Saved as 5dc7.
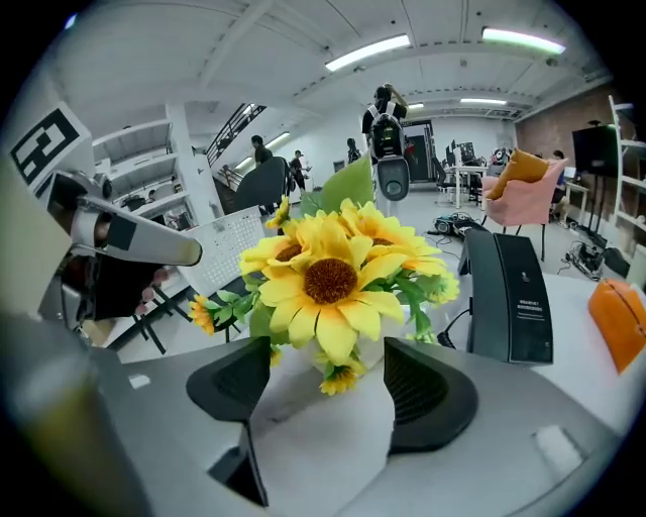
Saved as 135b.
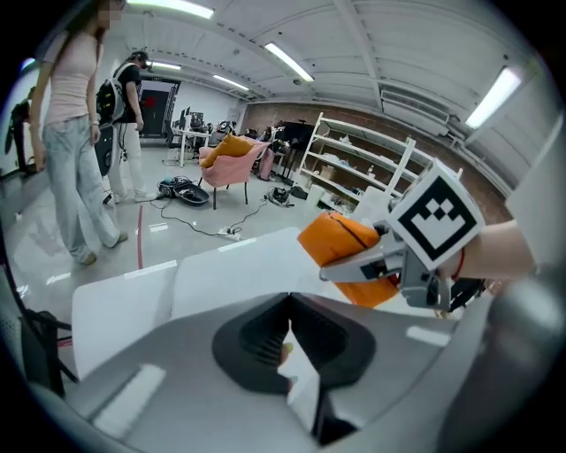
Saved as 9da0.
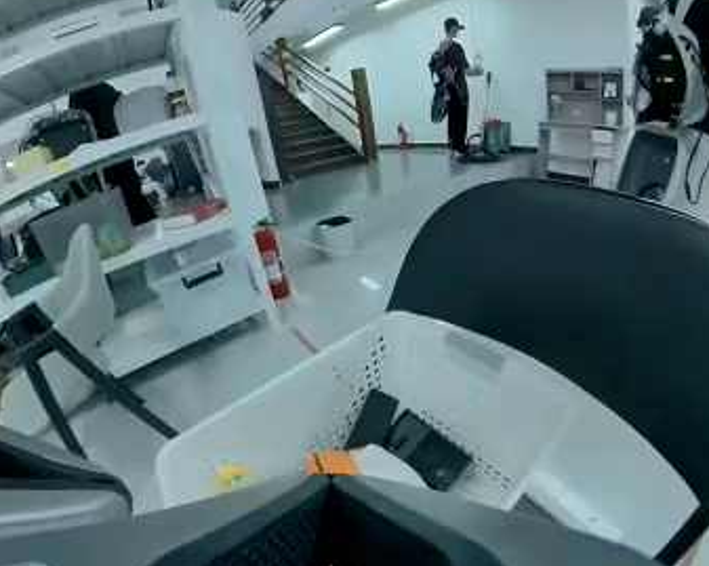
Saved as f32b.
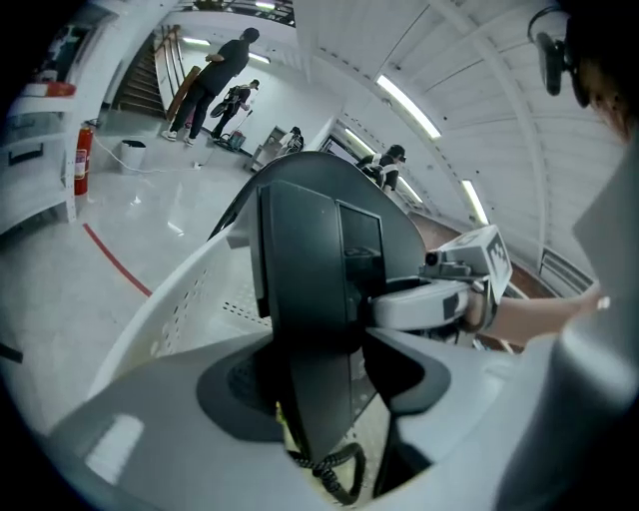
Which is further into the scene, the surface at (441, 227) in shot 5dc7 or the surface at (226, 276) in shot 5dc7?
Out of the surface at (441, 227) in shot 5dc7 and the surface at (226, 276) in shot 5dc7, the one further from the camera is the surface at (441, 227) in shot 5dc7.
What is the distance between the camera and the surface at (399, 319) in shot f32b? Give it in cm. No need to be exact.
Along the camera's viewing axis, the surface at (399, 319) in shot f32b is 10 cm out.
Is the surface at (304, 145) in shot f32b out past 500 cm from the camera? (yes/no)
No
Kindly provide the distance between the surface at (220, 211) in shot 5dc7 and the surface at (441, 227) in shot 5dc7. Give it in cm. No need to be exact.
The surface at (220, 211) in shot 5dc7 and the surface at (441, 227) in shot 5dc7 sit about 443 cm from each other.
